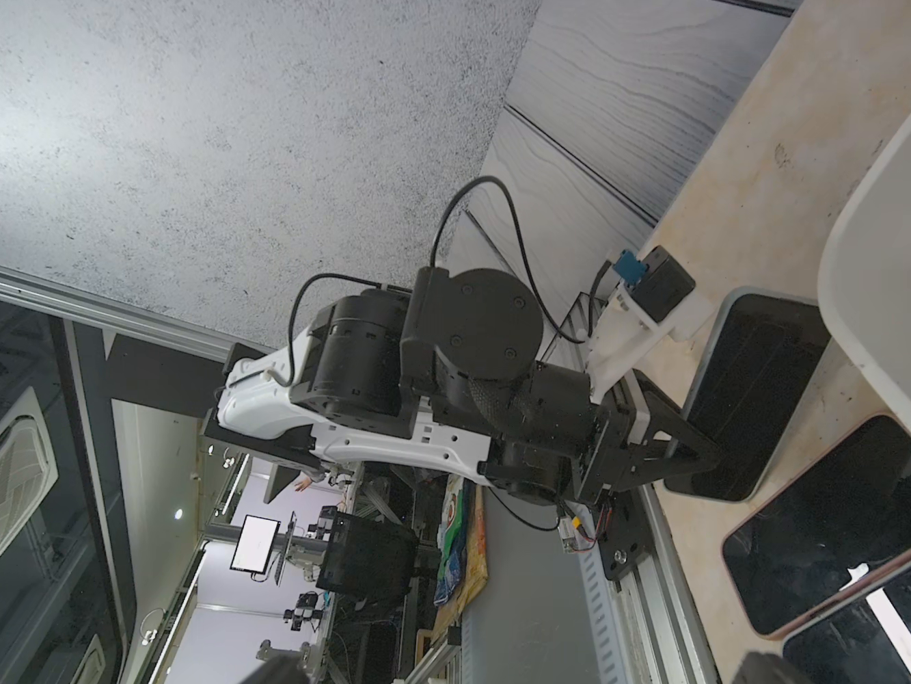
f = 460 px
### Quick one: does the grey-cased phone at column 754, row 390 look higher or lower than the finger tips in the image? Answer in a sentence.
The grey-cased phone at column 754, row 390 is higher in the image.

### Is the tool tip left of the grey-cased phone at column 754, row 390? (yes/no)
yes

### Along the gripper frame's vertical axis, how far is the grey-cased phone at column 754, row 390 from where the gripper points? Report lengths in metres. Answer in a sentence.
The gripper's vertical error to the grey-cased phone at column 754, row 390, expressed in its own frame, is 0.045 metres down.

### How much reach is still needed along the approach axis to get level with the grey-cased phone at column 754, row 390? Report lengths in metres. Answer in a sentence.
In the pointing direction, the distance still to close between the jaws and the grey-cased phone at column 754, row 390 is 0.213 metres.

